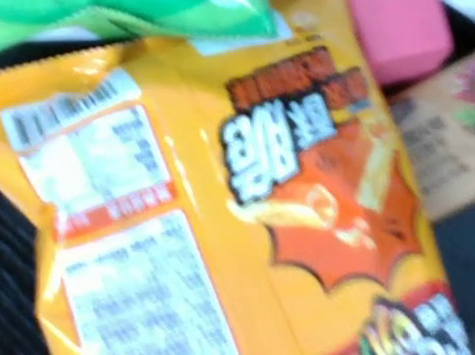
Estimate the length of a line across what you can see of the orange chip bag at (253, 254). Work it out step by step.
Actual size ≈ 13.5 cm
Edge pixels: (43, 329), (418, 197)
Apparent size = √((418 − 43)² + (329 − 197)²) = 398 px
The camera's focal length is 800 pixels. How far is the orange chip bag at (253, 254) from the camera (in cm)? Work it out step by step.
Distance = focal length × actual size ÷ apparent size = 800 × 13.5 ÷ 398 = 27.1 cm
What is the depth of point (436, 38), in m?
0.322
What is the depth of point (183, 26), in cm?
27.2
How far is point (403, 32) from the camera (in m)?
0.321
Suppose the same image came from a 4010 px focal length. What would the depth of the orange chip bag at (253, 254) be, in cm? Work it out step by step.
Distance = focal length × actual size ÷ apparent size = 4010 × 13.5 ÷ 398 = 136.0 cm
